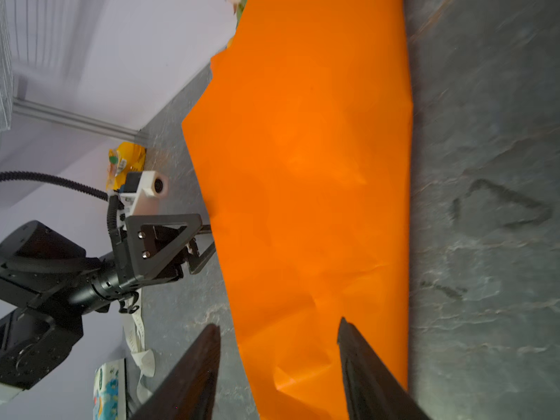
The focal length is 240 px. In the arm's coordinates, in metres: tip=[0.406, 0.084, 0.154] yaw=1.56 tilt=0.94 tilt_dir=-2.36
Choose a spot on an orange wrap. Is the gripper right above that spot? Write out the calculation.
Orange wrap: at (297, 124)
Going straight down, the gripper lands at: (382, 290)
Gap right in the image ≈ -0.068 m
Gap up in the image ≈ 0.140 m
Image right, in the arm's axes = (cos(yaw), sin(yaw)) = (cos(1.56), sin(1.56)) = (0.011, 1.000)
Image up, in the arm's axes = (-sin(yaw), cos(yaw)) = (-1.000, 0.011)
Move = gap right × image right + gap up × image up = -0.068 × (0.011, 1.000) + 0.140 × (-1.000, 0.011) = (-0.141, -0.066) m
New position = tip + move = (0.406, 0.084) + (-0.141, -0.066) = (0.265, 0.018) m
Distance to move = √((-0.141)² + (-0.066)²) = 0.156 m
Lined up (within 0.02 m)? 0.156 ≥ 0.02, so no
